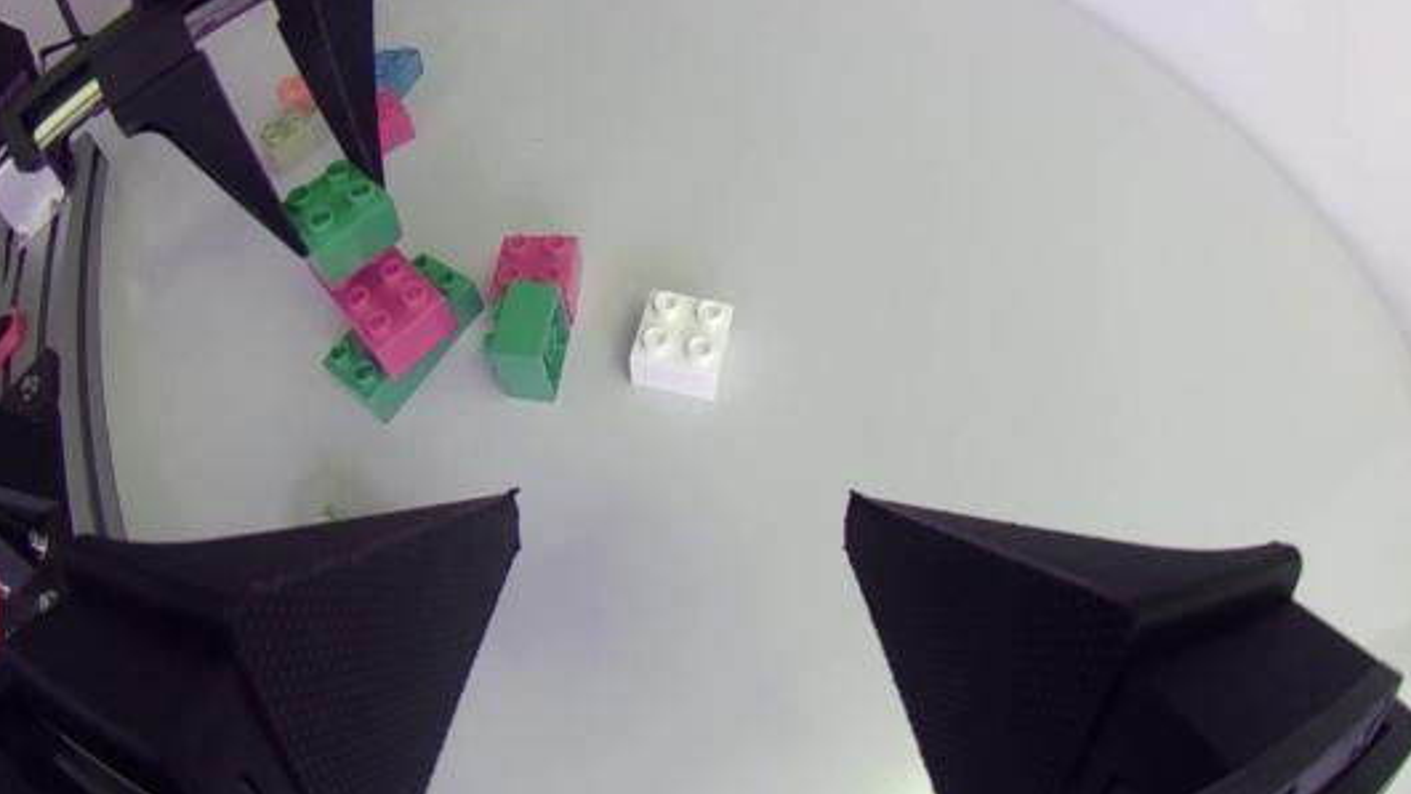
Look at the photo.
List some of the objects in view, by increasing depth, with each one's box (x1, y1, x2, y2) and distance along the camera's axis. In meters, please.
1. pink toy brick: [330, 248, 458, 378], 0.190 m
2. white toy brick: [628, 290, 735, 400], 0.213 m
3. pink toy brick: [490, 234, 580, 322], 0.230 m
4. light green toy brick: [258, 109, 330, 173], 0.277 m
5. pink toy brick: [375, 91, 415, 155], 0.286 m
6. blue toy brick: [375, 48, 423, 101], 0.311 m

